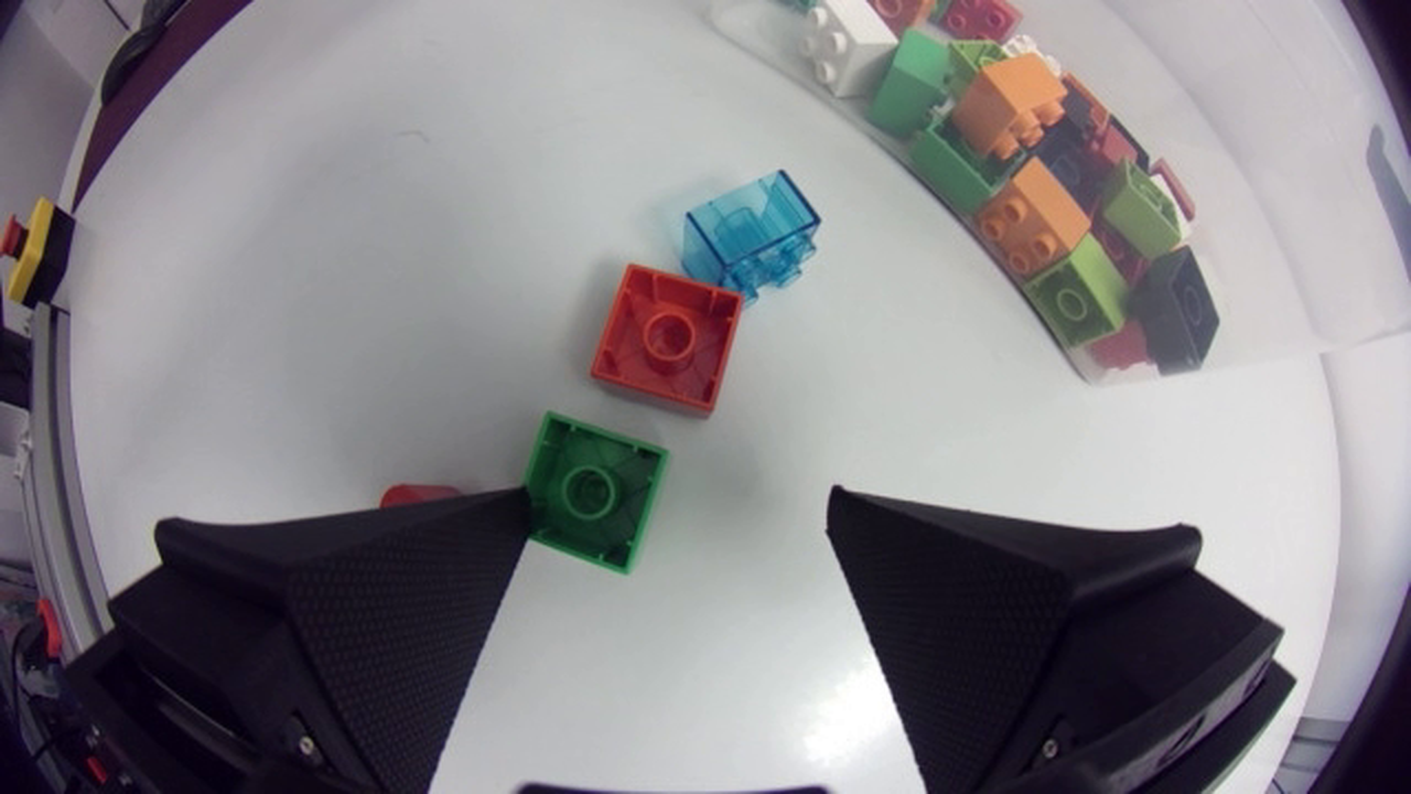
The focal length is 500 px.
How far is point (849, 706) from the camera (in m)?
0.124
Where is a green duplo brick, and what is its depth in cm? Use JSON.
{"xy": [913, 87], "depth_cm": 13.1}
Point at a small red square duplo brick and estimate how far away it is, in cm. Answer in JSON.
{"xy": [669, 331], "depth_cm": 13.3}
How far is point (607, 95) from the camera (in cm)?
16.9
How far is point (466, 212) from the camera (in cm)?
15.6
